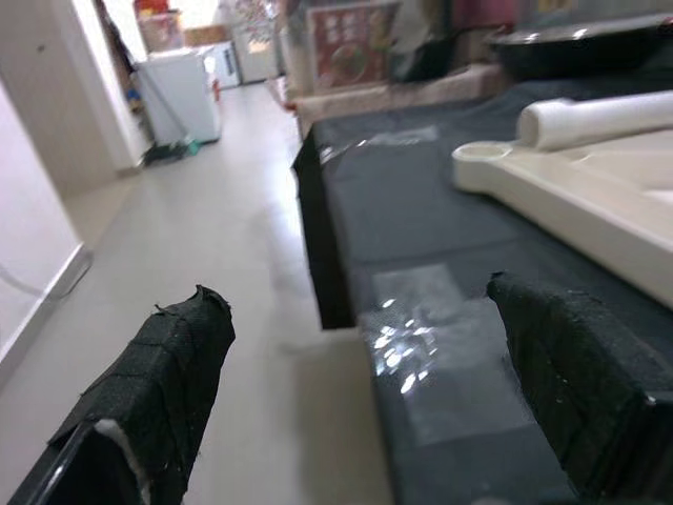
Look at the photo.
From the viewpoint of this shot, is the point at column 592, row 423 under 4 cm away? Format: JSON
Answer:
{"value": false}
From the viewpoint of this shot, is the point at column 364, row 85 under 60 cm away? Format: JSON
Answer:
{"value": false}
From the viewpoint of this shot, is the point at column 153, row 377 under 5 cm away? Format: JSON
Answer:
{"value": false}
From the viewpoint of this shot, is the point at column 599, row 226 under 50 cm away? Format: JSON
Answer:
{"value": true}
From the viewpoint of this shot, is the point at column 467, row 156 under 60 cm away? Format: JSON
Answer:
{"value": true}
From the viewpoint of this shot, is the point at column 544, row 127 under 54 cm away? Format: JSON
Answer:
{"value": true}
